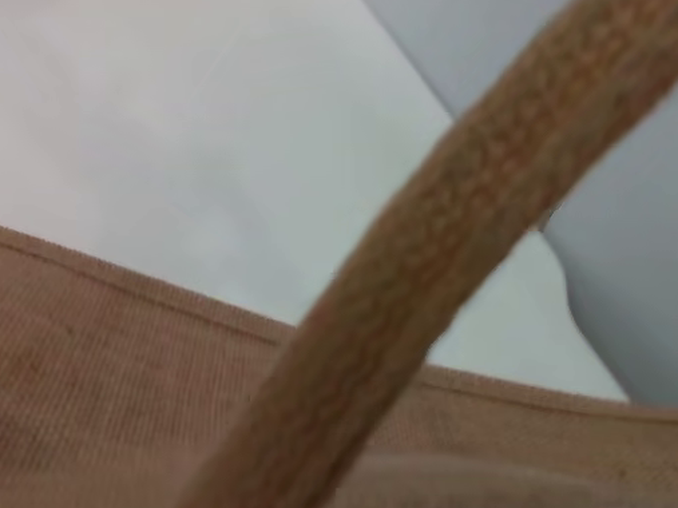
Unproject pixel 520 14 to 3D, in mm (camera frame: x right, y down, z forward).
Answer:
(116, -154, 520)

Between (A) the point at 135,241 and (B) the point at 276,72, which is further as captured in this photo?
(B) the point at 276,72

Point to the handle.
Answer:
(441, 266)

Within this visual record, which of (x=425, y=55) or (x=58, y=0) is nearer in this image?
(x=58, y=0)

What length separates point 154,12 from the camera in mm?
533

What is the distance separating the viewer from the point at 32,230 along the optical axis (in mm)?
354

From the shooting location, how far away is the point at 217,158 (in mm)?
438

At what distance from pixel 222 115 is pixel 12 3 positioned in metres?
0.143

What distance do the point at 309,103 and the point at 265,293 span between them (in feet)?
0.605

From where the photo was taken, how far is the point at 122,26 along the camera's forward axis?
507 millimetres

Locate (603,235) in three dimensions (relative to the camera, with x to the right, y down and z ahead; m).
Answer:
(0.153, -0.010, 0.470)

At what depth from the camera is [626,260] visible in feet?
1.499

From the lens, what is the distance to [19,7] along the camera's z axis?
48.3 cm

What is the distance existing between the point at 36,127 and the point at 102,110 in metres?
0.040

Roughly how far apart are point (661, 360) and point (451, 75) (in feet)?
0.836

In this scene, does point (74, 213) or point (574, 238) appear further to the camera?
point (574, 238)

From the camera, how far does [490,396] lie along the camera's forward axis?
0.370 meters

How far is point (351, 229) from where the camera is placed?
0.433 metres
